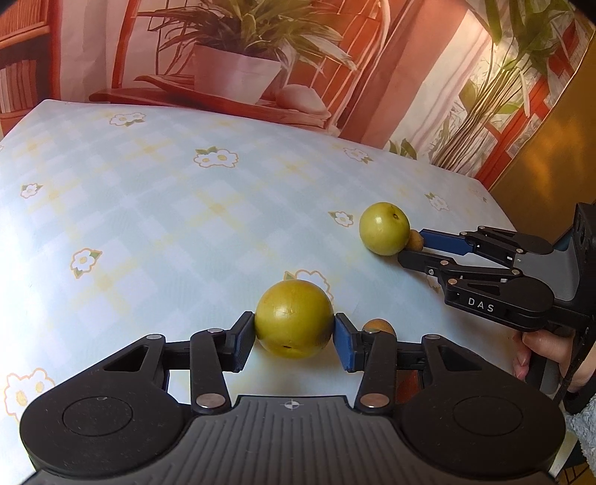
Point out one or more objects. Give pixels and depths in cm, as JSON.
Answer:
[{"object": "apple", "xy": [384, 228], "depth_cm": 22.5}, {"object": "flowered tablecloth", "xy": [168, 209], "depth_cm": 20.7}, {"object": "yellow-green round fruit", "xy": [294, 319], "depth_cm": 13.1}]

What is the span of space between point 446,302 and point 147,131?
0.334m

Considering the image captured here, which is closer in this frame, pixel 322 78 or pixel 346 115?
pixel 322 78

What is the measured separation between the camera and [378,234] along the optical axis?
0.228 m

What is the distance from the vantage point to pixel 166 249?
0.610ft

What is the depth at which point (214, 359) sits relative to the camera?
0.265ft

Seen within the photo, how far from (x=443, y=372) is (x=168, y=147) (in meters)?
0.291

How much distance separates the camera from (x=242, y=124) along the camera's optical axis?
0.323m

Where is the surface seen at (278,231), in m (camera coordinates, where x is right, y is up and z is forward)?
(-0.011, 0.017, 0.230)

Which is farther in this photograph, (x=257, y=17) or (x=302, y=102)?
(x=302, y=102)

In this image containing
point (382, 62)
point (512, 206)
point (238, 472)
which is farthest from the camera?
point (512, 206)

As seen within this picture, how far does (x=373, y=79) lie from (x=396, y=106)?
8.1cm

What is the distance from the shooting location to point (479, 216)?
40.3 cm

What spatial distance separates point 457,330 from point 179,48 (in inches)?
20.38

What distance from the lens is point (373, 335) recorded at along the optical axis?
103 mm

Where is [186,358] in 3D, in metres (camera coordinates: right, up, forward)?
(-0.039, -0.039, 0.092)

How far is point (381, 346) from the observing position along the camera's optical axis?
0.289ft

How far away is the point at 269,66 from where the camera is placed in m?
0.362
